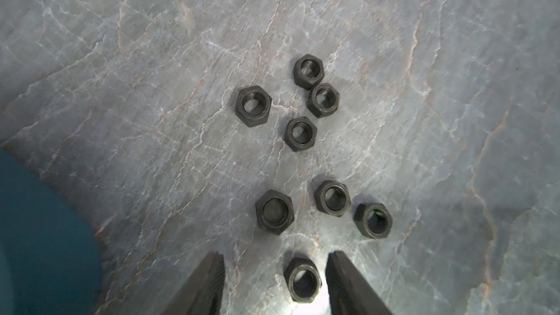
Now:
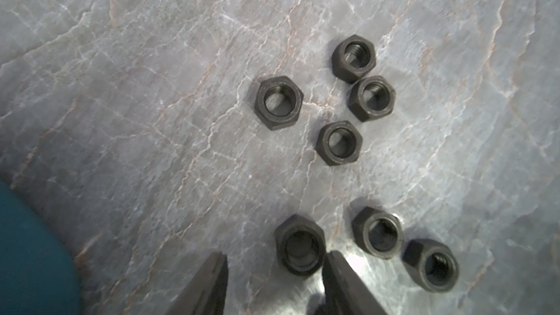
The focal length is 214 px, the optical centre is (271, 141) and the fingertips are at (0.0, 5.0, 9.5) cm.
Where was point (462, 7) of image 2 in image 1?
[388, 32]
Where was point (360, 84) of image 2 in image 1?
[313, 90]
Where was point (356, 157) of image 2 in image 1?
[313, 143]
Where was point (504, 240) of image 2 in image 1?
[427, 200]
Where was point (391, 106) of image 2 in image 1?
[336, 105]
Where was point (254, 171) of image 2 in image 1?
[237, 159]
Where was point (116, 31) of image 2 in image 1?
[123, 56]
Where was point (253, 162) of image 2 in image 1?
[236, 152]
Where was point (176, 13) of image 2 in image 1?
[172, 41]
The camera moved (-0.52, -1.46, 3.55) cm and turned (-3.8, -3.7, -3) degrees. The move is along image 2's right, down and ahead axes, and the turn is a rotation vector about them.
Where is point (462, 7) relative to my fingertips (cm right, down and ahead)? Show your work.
Same point in image 1: (388, 32)
Lens distortion: small
With the camera's turn undone = (388, 32) rotated by (3.8, 3.7, 3) degrees = (418, 16)
Shift in x = 418 - 462 = -44 px
Pixels from centre = 418 - 271 = 147 px
Depth = (focal length * move right - pixels from centre * move ahead) / shift = (214 * (-0.52) - 147 * 3.55) / (-44) = (-111.28 - 521.85) / (-44) = -633.13 / (-44) = 14.4 cm
Right of the camera ~ 12.9 cm
Down from the camera ~ -8.5 cm
From the fingertips = (right, down, depth) - fingertips = (12.9, -8.5, 14.4) - (0.0, 5.0, 9.5) = (12.9, -13.5, 4.9) cm
Between the fingers? no
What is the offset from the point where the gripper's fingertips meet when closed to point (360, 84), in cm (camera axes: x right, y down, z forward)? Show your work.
Same point in image 1: (313, 90)
Lens distortion: small
With the camera's turn undone = (313, 90) rotated by (3.8, 3.7, 3) degrees = (332, 77)
Shift in x = 332 - 360 = -28 px
Pixels from centre = 332 - 271 = 61 px
Depth = (focal length * move right - pixels from centre * move ahead) / shift = (214 * (-0.52) - 61 * 3.55) / (-28) = (-111.28 - 216.55) / (-28) = -327.83 / (-28) = 11.7 cm
Right of the camera ~ 4.8 cm
Down from the camera ~ -2.9 cm
From the fingertips = (right, down, depth) - fingertips = (4.8, -2.9, 11.7) - (0.0, 5.0, 9.5) = (4.8, -7.9, 2.2) cm
Between the fingers? no
